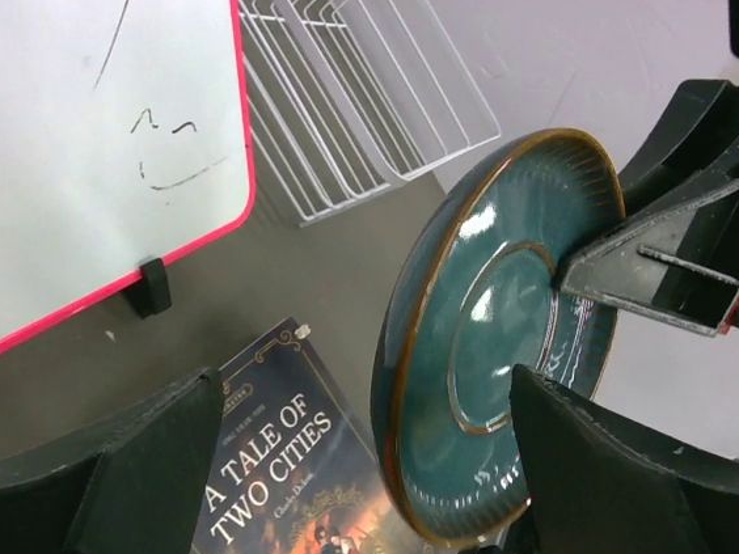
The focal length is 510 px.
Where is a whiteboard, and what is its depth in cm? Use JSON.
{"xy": [93, 157], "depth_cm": 23.9}
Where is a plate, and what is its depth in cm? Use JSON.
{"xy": [474, 311], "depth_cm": 16.7}
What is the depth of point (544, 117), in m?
0.660
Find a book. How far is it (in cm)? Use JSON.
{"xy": [303, 544], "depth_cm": 30.2}
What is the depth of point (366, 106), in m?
0.610
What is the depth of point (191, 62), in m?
0.280
